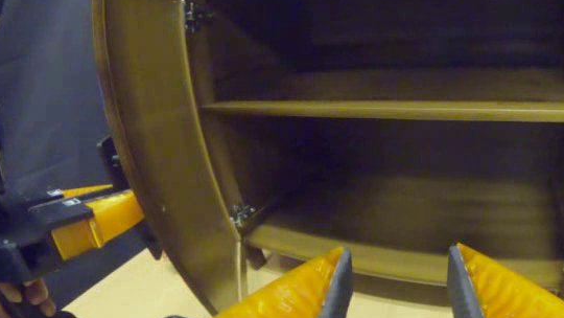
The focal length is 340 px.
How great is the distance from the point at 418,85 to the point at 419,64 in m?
0.211

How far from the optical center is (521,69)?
1.423ft

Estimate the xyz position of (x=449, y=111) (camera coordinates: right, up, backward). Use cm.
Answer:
(16.5, 5.3, -29.7)

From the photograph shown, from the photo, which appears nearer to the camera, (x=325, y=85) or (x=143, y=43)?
(x=143, y=43)

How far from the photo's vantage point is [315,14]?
678mm

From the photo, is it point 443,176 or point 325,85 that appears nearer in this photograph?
point 325,85

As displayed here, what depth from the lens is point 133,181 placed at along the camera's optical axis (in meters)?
0.392

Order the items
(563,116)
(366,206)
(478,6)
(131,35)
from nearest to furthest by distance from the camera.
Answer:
(563,116) → (131,35) → (478,6) → (366,206)

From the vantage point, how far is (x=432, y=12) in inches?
20.72

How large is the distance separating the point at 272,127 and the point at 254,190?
154mm

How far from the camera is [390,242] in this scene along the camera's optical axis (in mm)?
533

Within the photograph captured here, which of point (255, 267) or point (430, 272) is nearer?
point (430, 272)

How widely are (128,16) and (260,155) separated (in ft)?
1.331

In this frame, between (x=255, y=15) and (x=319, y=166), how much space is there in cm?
46.1

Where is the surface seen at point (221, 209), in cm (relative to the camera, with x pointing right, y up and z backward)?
(-11.3, -10.3, -59.8)

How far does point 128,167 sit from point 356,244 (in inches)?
15.05

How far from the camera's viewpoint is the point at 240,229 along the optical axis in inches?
24.98

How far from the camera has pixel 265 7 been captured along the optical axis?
61.8 cm

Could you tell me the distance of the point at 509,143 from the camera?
22.44 inches

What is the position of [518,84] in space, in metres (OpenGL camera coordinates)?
(0.305, 0.109, -0.346)

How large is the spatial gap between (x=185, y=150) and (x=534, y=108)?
0.471m

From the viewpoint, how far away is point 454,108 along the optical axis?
11.64 inches

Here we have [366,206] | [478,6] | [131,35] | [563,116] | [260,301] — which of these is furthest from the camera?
[366,206]
